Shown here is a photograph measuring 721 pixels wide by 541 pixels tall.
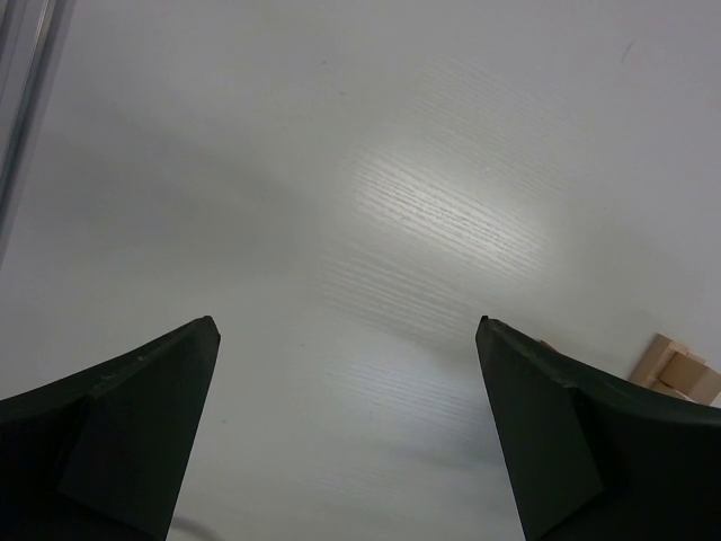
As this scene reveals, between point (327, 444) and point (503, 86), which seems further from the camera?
point (327, 444)

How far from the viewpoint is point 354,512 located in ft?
1.268

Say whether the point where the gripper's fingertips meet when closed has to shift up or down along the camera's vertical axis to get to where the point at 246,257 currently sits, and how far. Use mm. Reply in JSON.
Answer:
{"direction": "up", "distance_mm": 28}

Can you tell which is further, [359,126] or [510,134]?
[510,134]

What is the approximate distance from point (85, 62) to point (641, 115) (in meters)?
0.384

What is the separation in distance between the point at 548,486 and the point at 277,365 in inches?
10.44

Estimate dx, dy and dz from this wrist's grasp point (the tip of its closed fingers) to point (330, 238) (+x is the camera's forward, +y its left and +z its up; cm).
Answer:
(16.6, 1.8, 4.2)

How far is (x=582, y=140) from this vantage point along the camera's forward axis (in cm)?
33.1

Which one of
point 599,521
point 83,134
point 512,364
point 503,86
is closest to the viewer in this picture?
point 599,521

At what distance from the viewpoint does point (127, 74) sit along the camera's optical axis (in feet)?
0.864

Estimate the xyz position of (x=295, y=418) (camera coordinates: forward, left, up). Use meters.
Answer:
(0.350, 0.055, -0.117)

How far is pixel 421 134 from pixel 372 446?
0.254m

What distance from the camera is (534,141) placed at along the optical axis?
1.062 ft

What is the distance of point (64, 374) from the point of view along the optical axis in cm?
30.6

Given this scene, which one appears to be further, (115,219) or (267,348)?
(267,348)

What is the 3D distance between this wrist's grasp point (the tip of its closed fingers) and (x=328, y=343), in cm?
19.3

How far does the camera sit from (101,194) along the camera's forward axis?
0.914ft

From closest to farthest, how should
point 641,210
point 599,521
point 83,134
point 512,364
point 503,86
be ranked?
1. point 599,521
2. point 512,364
3. point 83,134
4. point 503,86
5. point 641,210

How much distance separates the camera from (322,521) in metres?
0.383

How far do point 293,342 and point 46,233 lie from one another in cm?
17.6

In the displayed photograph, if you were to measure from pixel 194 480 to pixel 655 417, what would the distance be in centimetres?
36.7

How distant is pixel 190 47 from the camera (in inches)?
10.46

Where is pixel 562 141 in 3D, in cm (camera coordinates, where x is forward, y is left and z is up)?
(32.8, -14.8, 9.7)

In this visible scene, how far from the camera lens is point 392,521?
1.305ft

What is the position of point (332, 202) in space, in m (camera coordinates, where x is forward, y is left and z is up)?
(0.308, 0.022, 0.048)

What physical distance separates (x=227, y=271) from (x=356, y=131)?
0.131m

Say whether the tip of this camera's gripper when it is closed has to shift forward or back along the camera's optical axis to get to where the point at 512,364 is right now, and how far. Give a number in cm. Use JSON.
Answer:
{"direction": "back", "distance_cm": 3.7}
